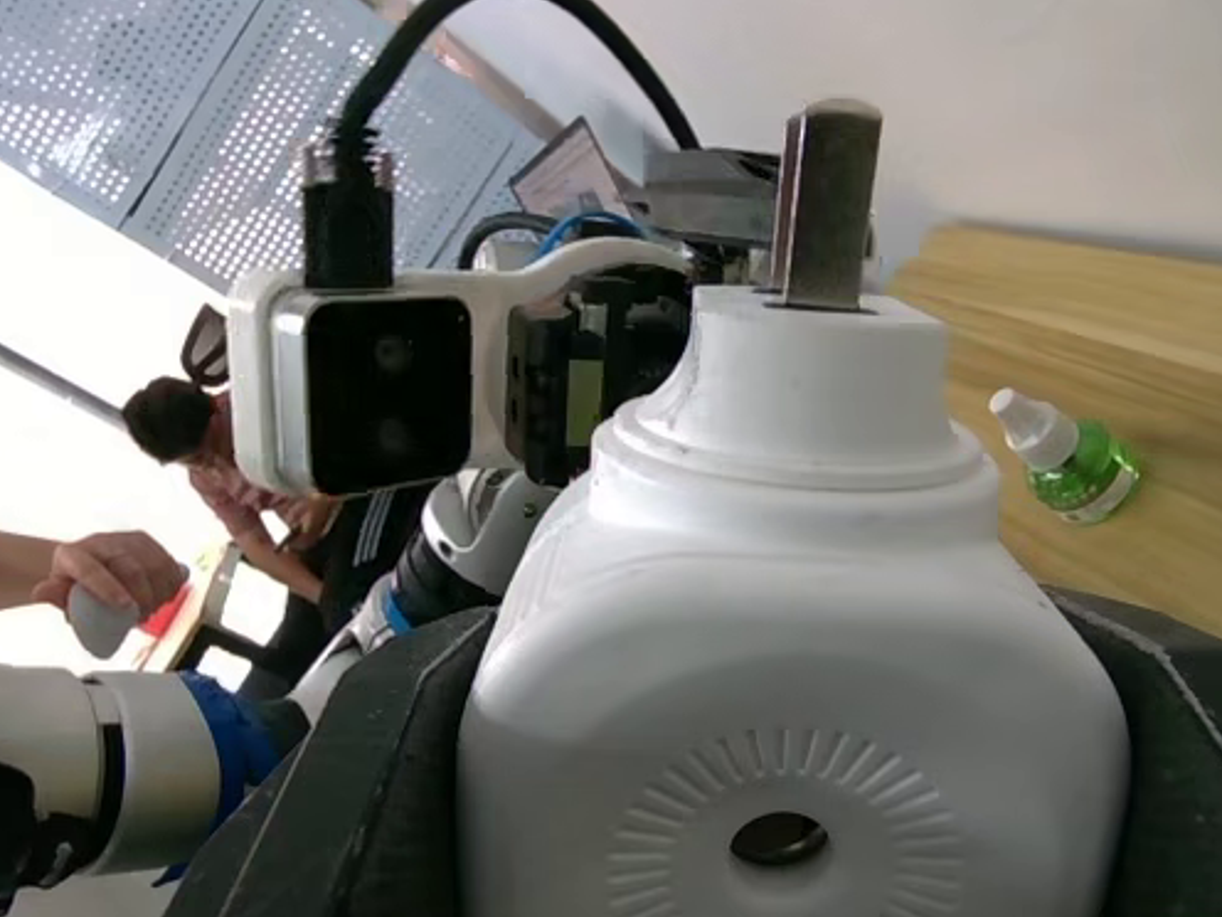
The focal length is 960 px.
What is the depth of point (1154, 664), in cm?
7.7
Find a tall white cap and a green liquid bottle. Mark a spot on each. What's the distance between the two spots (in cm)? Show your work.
Tall white cap: at (1040, 432), depth ≈ 42.2 cm
Green liquid bottle: at (1085, 472), depth ≈ 42.6 cm
Offset across the image ≈ 2.8 cm
Depth offset = 42.6 - 42.2 = 0.4 cm
Distance = √(offset across the image² + depth offset²) = √(2.8² + 0.4²) = 2.8 cm
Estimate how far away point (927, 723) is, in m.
0.07
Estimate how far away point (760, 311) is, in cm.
7.6
